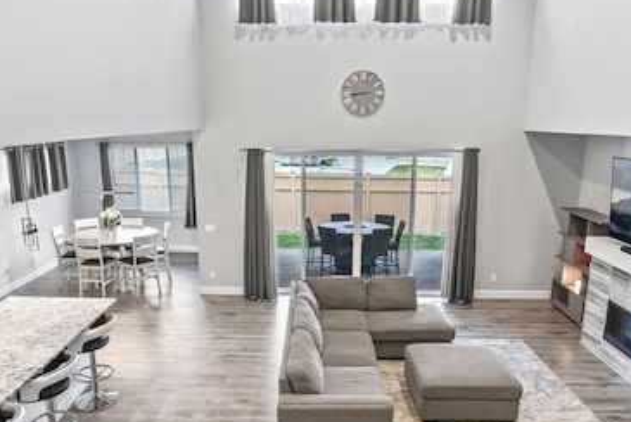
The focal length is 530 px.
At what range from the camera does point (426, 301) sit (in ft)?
28.1

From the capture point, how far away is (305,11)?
8.11 metres

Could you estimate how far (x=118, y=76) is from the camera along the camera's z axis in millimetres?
5221

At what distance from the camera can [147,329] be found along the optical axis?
7.22 m

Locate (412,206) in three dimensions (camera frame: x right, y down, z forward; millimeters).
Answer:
(1517, -45, 8603)

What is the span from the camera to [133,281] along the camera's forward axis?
912 centimetres

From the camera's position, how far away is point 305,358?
177 inches

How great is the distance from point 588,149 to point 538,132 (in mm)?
819

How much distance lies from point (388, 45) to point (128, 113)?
13.9 ft

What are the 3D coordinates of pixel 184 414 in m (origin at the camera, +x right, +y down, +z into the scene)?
(-1.31, 2.02, 5.08)

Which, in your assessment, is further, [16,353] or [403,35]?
[403,35]

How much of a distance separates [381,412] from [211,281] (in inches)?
201

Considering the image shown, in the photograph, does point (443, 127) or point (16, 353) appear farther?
point (443, 127)

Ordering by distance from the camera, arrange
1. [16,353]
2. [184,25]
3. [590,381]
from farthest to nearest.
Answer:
[184,25] > [590,381] > [16,353]

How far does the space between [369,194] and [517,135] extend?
93.6 inches

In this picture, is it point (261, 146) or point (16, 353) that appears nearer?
point (16, 353)

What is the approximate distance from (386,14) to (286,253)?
4.34 metres

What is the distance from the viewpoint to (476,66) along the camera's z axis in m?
8.24

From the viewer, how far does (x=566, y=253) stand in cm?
807

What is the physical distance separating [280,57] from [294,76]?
340 mm

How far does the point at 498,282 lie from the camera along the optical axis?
873 centimetres

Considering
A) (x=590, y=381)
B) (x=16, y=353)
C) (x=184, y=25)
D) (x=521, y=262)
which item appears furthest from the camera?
(x=521, y=262)

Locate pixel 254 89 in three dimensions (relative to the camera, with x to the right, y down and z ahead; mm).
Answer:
(-931, -1817, 8256)
